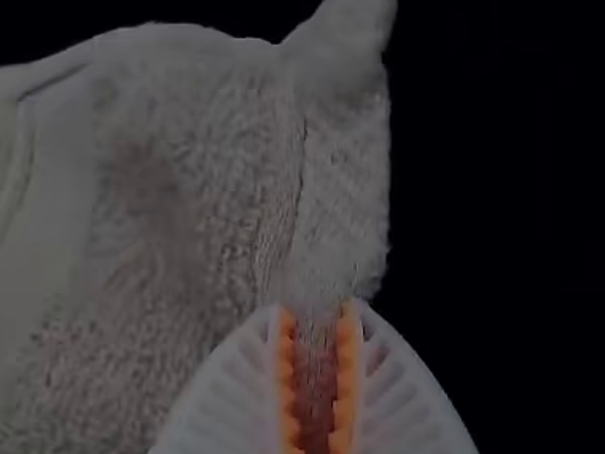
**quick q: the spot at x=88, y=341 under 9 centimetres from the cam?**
no

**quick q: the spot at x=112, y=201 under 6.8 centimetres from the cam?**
no

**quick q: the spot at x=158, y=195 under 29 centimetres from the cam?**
yes

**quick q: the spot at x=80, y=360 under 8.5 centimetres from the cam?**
no

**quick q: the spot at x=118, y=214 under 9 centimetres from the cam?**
no

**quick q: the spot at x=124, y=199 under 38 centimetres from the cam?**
yes

